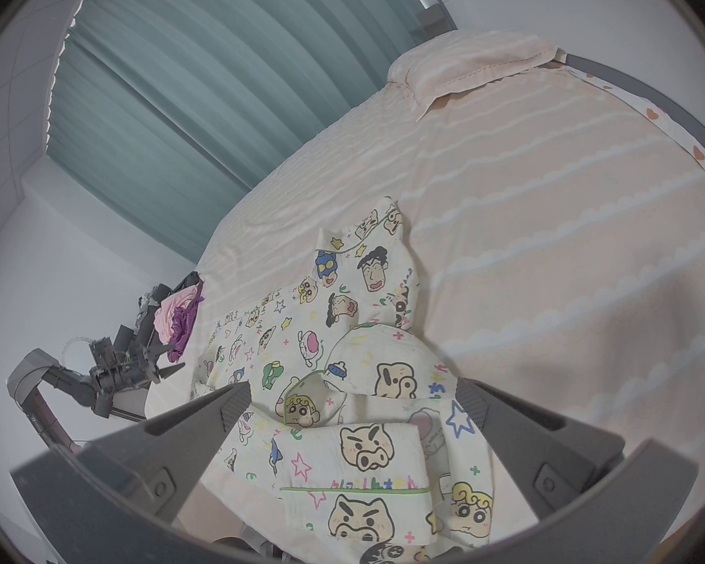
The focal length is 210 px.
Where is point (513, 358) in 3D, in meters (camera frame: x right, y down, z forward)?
(0.127, 0.061, 0.139)

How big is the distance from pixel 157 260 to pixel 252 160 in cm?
186.5

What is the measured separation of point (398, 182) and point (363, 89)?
1208 mm

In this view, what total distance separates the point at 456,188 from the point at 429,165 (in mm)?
85

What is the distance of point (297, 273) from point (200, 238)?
2.33 metres

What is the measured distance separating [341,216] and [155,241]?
2.92 m

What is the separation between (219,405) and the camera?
2.53 inches

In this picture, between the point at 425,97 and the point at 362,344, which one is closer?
the point at 362,344

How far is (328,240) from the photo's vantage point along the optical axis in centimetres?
33.1

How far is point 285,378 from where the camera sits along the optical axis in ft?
0.87

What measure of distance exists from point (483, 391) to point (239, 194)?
6.642 feet

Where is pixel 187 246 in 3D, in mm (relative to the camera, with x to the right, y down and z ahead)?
(-1969, -424, 2125)

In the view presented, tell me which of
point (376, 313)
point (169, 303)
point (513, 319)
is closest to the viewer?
point (513, 319)

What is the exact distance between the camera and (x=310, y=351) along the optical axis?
275 mm

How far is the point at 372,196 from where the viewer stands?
0.36m

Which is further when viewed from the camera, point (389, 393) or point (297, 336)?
point (297, 336)

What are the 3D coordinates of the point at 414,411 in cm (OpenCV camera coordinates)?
(5.2, 10.8, 15.9)

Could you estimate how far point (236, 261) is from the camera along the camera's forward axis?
664 millimetres

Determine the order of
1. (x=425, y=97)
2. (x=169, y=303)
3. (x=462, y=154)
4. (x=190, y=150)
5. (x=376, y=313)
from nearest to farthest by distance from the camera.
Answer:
(x=376, y=313) < (x=462, y=154) < (x=425, y=97) < (x=169, y=303) < (x=190, y=150)

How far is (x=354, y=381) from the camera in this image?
0.619 feet

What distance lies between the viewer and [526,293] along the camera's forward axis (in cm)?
15.4

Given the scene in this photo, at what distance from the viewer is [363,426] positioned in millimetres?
156
